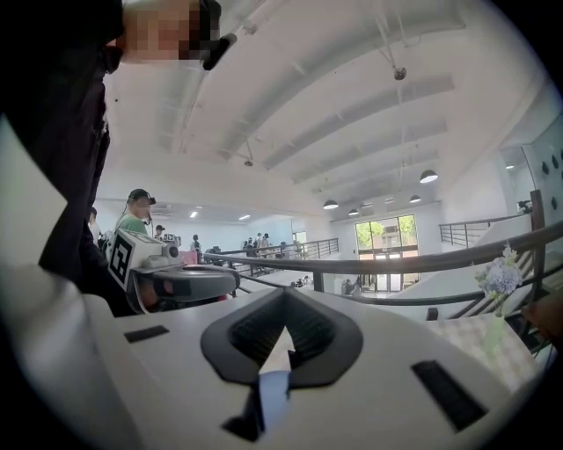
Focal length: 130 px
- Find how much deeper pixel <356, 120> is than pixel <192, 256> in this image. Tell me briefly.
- Around 1.12 m deeper.
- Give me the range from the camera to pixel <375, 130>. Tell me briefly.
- 2.67 m.
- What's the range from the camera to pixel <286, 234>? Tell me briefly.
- About 6.06 m.
